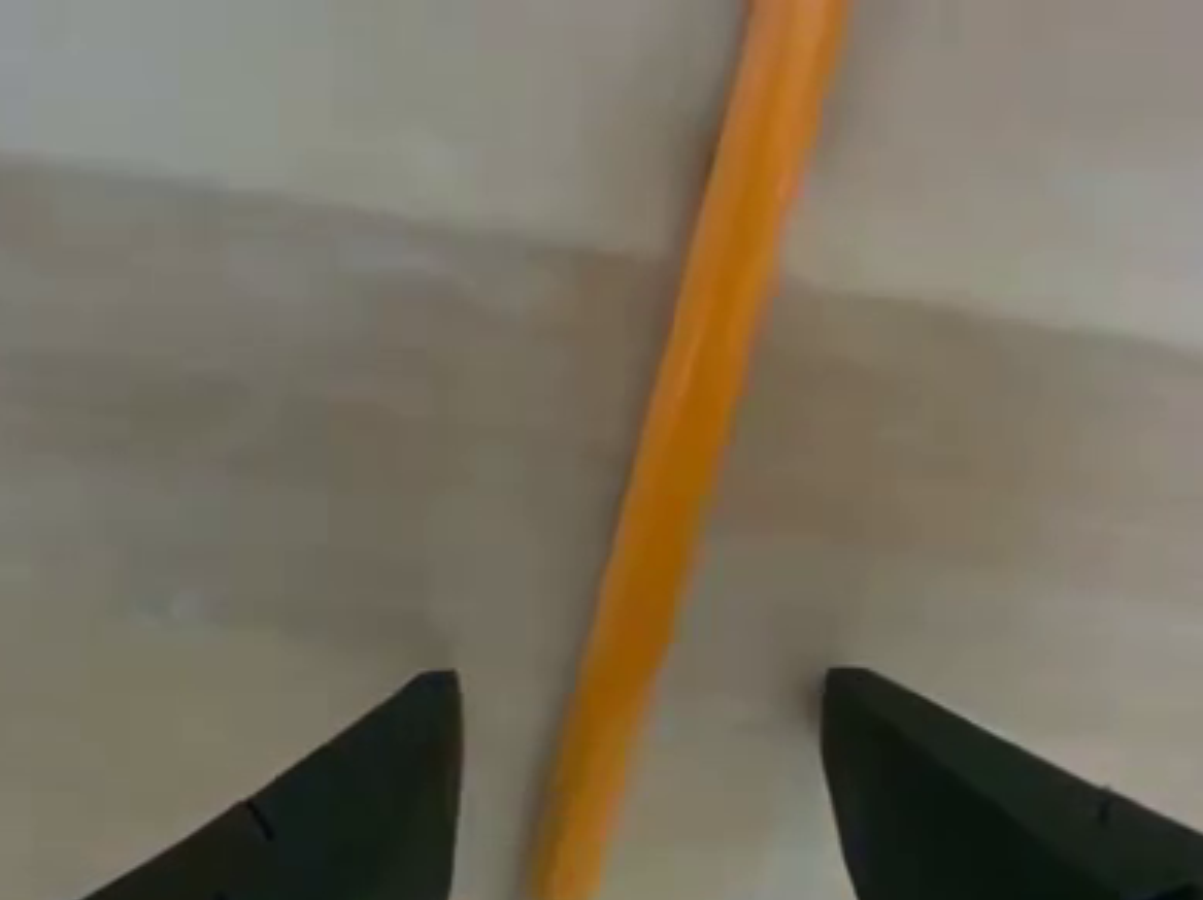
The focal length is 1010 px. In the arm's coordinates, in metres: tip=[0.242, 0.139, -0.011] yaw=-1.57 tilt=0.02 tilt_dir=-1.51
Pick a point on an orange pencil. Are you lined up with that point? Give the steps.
Orange pencil: pixel (669, 499)
Where the gripper would land: (671, 730)
Gap right in the picture ≈ -0.002 m
Gap up in the picture ≈ 0.027 m
Picture right, in the arm's axes = (cos(yaw), sin(yaw)) = (cos(-1.57), sin(-1.57)) = (0.001, -1.000)
Picture up, in the arm's axes = (-sin(yaw), cos(yaw)) = (1.000, 0.001)
Move = gap right × picture right + gap up × picture up = -0.002 × (0.001, -1.000) + 0.027 × (1.000, 0.001) = (0.027, 0.002) m
Goal = tip + move = (0.242, 0.139) + (0.027, 0.002) = (0.269, 0.141) m
Length of the move = √(0.027² + 0.002²) = 0.027 m
Lined up (within 0.02 m)? 0.027 ≥ 0.02, so no
